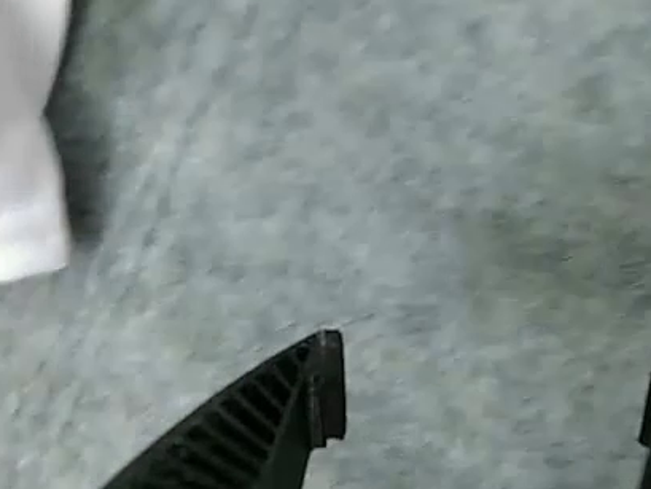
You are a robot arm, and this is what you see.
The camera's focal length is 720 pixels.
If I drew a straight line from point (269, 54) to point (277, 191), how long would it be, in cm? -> 3.4 cm
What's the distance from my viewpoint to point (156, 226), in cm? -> 18.8 cm
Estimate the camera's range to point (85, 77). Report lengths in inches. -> 7.1 in
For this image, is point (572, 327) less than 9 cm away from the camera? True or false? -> False
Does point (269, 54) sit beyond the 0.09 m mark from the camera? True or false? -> True
